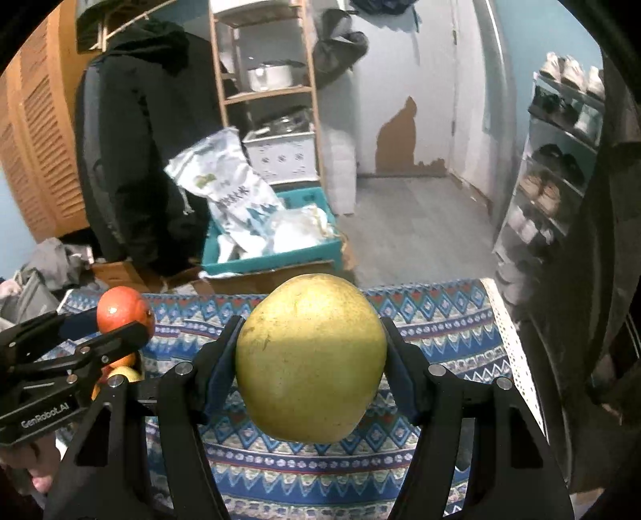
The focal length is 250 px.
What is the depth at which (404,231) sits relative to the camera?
1.165 m

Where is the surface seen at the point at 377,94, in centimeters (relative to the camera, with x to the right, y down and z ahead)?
(41.4, -100.6, 122.9)

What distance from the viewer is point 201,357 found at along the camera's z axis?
0.081m

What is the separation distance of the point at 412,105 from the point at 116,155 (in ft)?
5.191

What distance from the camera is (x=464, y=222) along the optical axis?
1.173m

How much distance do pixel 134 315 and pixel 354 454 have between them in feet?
1.019

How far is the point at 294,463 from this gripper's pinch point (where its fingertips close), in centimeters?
26.6

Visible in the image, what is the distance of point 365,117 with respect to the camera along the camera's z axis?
134.4 cm

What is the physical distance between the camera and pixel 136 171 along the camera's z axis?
50.9 cm

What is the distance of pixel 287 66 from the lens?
60.3 cm

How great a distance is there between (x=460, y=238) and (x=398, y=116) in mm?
871

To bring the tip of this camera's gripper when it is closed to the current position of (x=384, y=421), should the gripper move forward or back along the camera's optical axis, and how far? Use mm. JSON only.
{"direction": "forward", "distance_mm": 154}

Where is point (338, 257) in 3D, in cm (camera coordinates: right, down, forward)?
(7.1, -0.5, 61.1)

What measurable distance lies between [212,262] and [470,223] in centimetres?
128.7

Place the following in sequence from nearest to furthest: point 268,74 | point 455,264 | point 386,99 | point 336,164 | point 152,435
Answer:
point 152,435 < point 268,74 < point 455,264 < point 336,164 < point 386,99

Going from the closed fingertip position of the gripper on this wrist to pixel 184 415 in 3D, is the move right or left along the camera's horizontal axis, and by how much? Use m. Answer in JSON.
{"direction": "left", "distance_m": 0.037}

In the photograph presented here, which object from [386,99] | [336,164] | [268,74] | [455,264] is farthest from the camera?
[386,99]

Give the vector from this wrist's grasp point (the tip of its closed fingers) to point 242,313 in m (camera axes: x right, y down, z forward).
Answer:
(-0.122, 0.062, 0.295)

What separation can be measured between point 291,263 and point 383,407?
0.390m

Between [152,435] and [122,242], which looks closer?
[152,435]

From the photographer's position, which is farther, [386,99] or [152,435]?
[386,99]

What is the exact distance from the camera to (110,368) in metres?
0.317

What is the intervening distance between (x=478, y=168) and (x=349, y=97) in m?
1.030

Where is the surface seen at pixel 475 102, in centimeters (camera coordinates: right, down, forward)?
(104.5, -98.9, 106.2)

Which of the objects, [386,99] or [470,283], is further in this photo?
[386,99]

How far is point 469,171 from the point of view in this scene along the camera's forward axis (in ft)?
4.475

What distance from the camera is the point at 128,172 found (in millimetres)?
496
